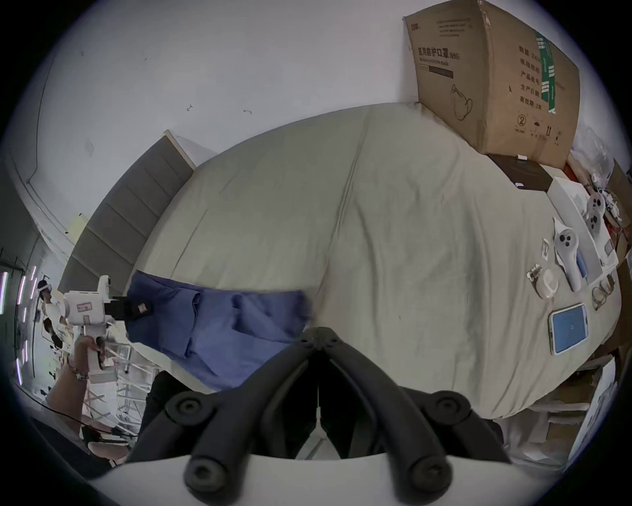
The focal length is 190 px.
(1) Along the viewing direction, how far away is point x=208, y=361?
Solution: 263 mm
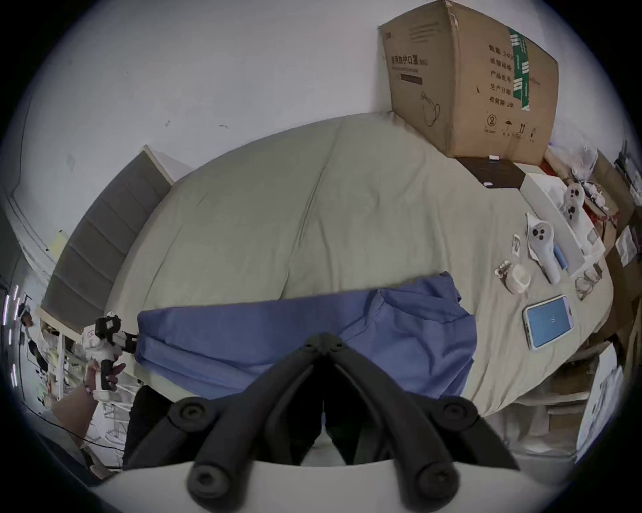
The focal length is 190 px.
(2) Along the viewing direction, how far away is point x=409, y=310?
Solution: 237 mm
